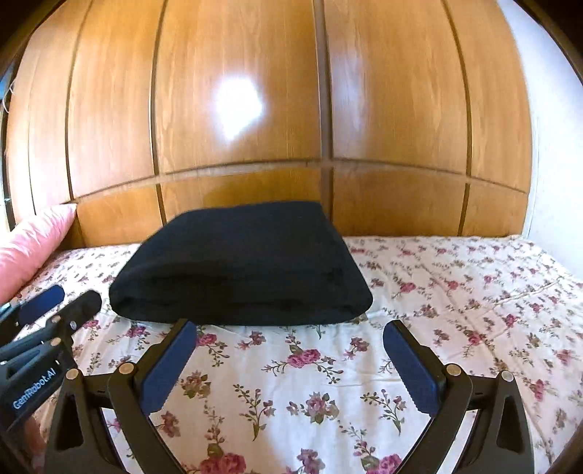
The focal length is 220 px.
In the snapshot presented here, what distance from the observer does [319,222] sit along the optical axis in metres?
0.296

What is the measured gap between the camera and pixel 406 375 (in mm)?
74

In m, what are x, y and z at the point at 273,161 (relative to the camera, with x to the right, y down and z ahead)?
(-0.030, -0.182, 0.428)

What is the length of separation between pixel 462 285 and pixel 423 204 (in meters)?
0.256

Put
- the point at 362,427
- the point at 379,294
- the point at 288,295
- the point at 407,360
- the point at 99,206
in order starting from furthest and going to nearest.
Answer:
the point at 99,206 > the point at 379,294 > the point at 288,295 > the point at 362,427 > the point at 407,360

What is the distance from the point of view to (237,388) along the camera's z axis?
15.1 centimetres

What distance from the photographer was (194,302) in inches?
8.12

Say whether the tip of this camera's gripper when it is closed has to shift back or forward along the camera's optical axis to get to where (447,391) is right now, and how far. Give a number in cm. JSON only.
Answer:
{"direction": "back", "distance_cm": 7.9}

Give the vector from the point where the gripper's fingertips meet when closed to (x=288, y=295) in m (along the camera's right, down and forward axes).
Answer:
(-0.001, 0.005, 0.080)

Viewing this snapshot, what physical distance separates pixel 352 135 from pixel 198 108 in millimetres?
329

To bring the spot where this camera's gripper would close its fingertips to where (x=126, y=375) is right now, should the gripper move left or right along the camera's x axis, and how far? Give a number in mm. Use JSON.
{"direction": "left", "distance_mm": 59}

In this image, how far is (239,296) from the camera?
0.680 ft

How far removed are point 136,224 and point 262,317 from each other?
0.471 metres

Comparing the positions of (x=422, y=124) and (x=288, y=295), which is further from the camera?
(x=422, y=124)

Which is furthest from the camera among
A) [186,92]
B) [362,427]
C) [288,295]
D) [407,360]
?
[186,92]

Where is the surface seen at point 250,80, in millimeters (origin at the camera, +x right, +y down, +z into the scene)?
(-76, -348, 353)

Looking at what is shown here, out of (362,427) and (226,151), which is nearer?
(362,427)

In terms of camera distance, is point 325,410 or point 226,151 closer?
point 325,410

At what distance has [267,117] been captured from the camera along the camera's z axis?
1.278ft

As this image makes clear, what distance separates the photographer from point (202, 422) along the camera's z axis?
0.120 meters

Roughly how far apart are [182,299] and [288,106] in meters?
0.395

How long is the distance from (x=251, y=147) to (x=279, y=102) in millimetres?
112

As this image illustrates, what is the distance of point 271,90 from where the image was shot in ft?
1.195

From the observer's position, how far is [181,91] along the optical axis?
13.90 inches

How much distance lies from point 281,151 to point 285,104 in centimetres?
10.2

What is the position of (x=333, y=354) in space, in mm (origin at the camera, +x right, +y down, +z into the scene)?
(41, 95, 188)

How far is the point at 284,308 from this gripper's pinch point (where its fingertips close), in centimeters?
8.7
